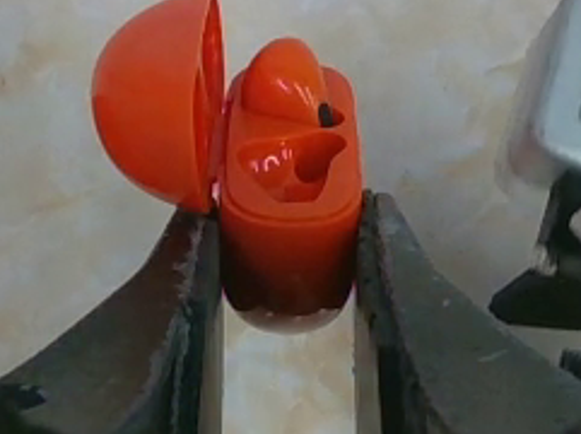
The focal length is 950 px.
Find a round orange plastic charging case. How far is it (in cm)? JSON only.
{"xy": [266, 150], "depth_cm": 13.4}
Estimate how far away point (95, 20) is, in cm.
35.3
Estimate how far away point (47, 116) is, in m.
0.337
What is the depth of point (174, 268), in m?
0.117
